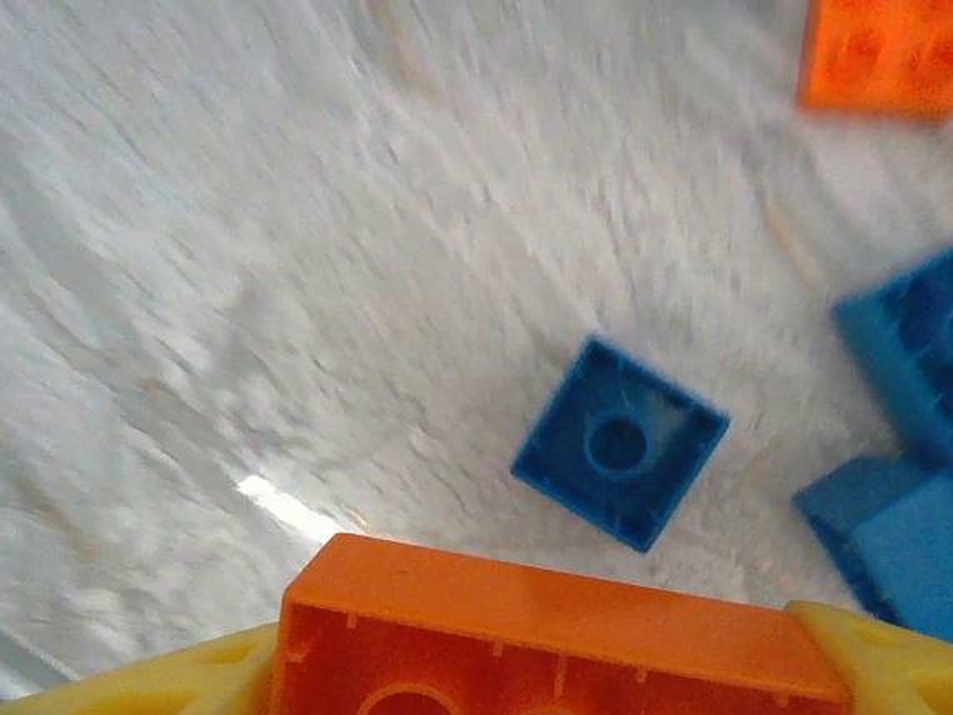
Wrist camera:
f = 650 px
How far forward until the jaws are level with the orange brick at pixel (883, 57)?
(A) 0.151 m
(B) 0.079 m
B
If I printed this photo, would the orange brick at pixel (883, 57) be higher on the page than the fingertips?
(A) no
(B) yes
B
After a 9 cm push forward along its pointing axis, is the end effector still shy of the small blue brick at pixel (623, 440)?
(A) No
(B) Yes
A
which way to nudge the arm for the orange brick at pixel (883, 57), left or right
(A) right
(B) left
A
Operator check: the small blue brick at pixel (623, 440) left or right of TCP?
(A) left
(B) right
B
